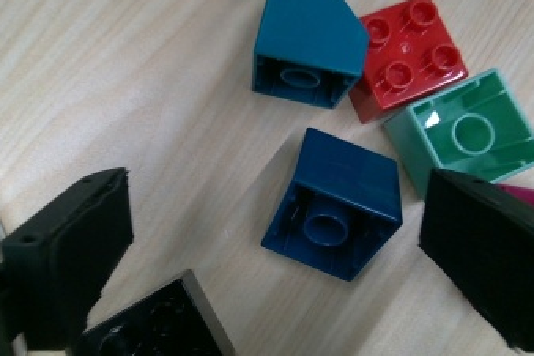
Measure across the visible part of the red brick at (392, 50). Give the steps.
Real span ~ 3.0 cm
Opposite edges: (375, 12), (415, 98)
Span in the image = sqrt((415 - 375)**2 + (98 - 12)**2) = 95 px
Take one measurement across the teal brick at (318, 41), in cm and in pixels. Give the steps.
Real span ~ 3.1 cm
Opposite edges: (260, 28), (366, 52)
Span in the image = sqrt((366 - 260)**2 + (52 - 28)**2) = 109 px
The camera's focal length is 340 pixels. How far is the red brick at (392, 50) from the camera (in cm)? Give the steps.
Distance from the camera = focal length * real span / span in the image = 340 * 3.0 / 95 = 10.7 cm
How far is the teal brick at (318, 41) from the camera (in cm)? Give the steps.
Distance from the camera = focal length * real span / span in the image = 340 * 3.1 / 109 = 9.7 cm
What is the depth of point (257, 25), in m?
0.133
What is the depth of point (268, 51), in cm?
9.8
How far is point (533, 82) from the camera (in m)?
0.129
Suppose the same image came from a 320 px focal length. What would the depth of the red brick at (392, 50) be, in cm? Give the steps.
Distance from the camera = focal length * real span / span in the image = 320 * 3.0 / 95 = 10.1 cm
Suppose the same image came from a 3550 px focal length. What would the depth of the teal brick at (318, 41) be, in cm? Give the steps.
Distance from the camera = focal length * real span / span in the image = 3550 * 3.1 / 109 = 101.0 cm
